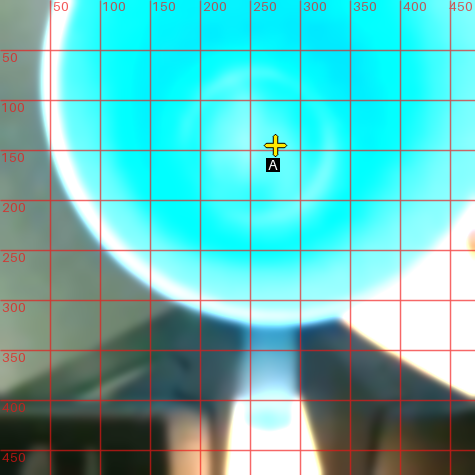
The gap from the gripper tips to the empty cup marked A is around 5.9 cm.
